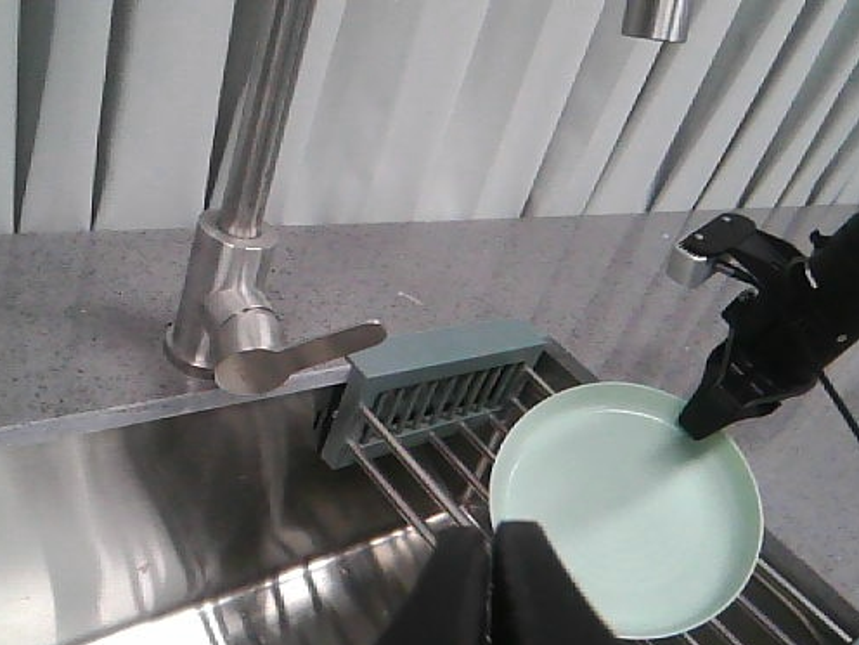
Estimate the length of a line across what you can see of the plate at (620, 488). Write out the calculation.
True span ≈ 17.7 cm
Endpoints: (531, 407), (737, 595)
Span in the image = √((737 - 531)² + (595 - 407)²) = 279 px
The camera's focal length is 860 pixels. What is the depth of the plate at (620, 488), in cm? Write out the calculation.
Depth = focal length × true span / span in the image = 860 × 17.7 / 279 = 54.6 cm
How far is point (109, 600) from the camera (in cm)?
55.8
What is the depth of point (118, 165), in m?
0.56
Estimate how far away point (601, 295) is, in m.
0.82
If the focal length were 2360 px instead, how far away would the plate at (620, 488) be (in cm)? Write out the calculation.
Depth = focal length × true span / span in the image = 2360 × 17.7 / 279 = 149.7 cm
